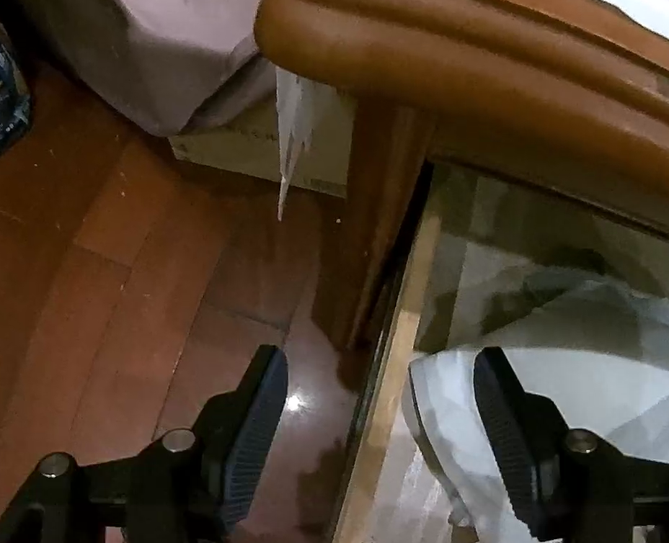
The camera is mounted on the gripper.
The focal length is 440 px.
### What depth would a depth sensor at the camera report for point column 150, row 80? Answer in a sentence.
I'd estimate 449 mm.

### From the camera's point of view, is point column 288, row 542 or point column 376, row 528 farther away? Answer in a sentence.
That would be point column 288, row 542.

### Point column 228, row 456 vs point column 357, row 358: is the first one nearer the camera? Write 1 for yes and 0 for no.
1

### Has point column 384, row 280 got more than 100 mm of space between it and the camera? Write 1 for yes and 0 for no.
1

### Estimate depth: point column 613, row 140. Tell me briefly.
Roughly 80 mm from the viewpoint.

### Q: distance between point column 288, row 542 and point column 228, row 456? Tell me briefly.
467 mm or so.

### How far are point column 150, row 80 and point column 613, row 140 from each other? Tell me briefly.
Around 500 mm, point to point.

